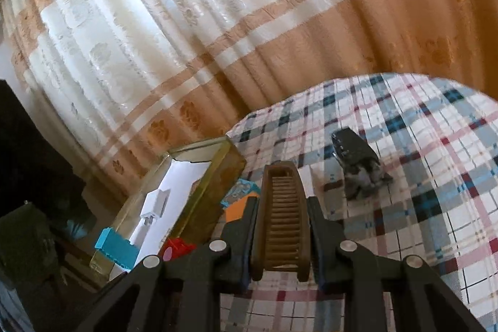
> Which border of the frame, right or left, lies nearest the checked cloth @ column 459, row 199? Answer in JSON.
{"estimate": "right"}
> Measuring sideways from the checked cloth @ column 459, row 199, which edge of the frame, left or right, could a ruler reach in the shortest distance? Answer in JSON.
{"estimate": "right"}
